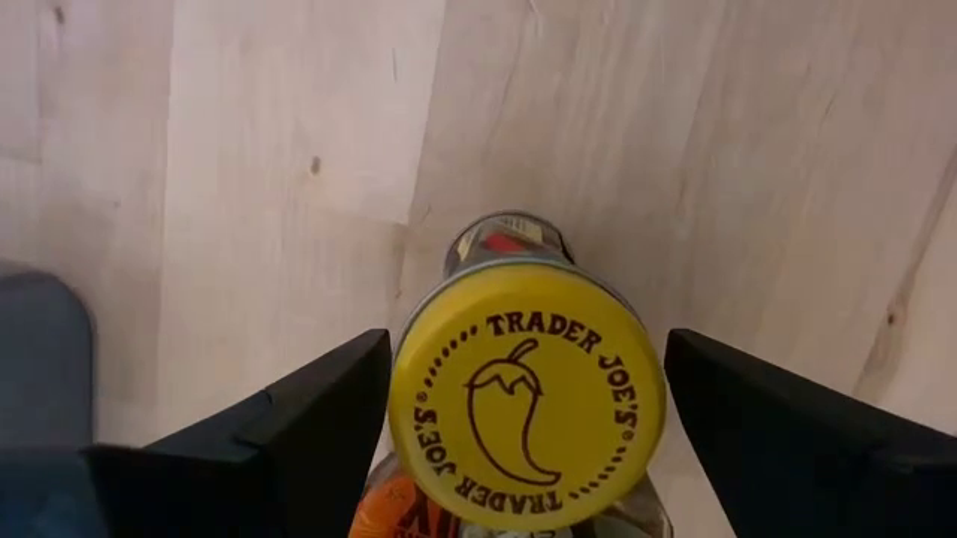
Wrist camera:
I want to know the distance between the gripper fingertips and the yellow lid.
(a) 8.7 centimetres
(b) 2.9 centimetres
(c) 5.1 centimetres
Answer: b
